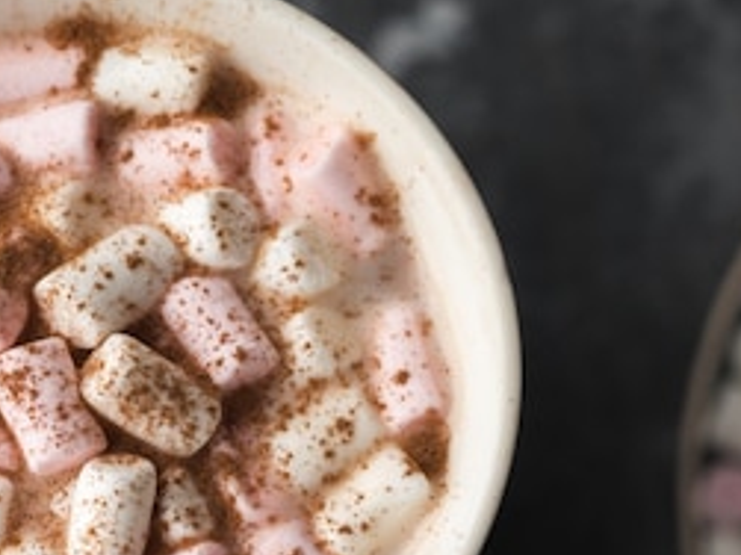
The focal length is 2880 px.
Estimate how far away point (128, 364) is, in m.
0.30
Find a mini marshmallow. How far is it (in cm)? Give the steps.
Location: (107, 284)
Edge pixels: (48, 323), (172, 243)
Apparent span = sqrt((172 - 48)^2 + (323 - 243)^2) = 148 px
True span: about 1.6 cm
Distance = focal length * true span / apparent span = 2880 * 1.6 / 148 = 31.1 cm
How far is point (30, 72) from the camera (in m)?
0.32
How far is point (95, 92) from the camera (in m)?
0.32
